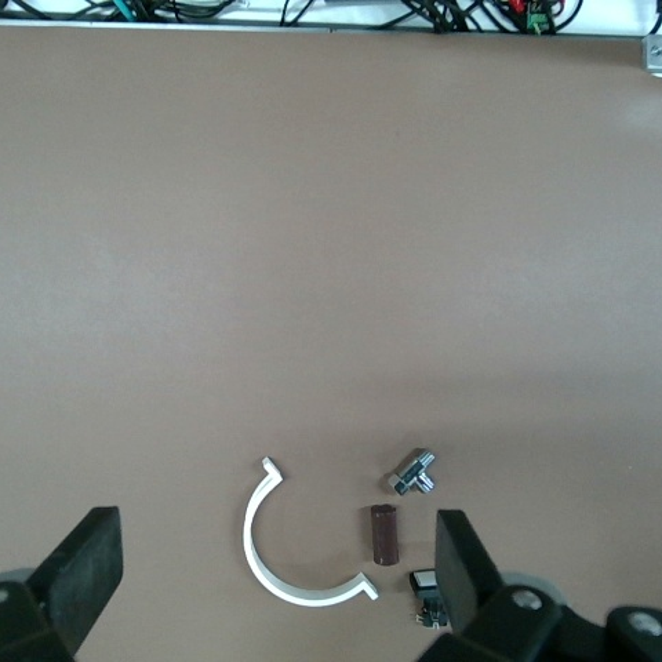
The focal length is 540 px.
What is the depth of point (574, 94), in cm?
63.2
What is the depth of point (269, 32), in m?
0.606
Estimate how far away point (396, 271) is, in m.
0.619
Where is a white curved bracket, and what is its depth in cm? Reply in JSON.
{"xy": [299, 596], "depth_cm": 59.7}
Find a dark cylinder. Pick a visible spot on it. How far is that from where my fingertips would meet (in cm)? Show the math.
Where the fingertips would meet: at (278, 539), depth ≈ 16.4 cm
Dark cylinder: at (385, 548), depth ≈ 59.6 cm
Ahead = object depth - fingertip depth = 59.6 - 16.4 = 43.2 cm
Right of the fingertips ≈ 9.3 cm
Down from the fingertips ≈ 17.4 cm
Total distance = √(ahead² + right² + down²) = √(43.2² + 9.3² + 17.4²) = 47.5 cm
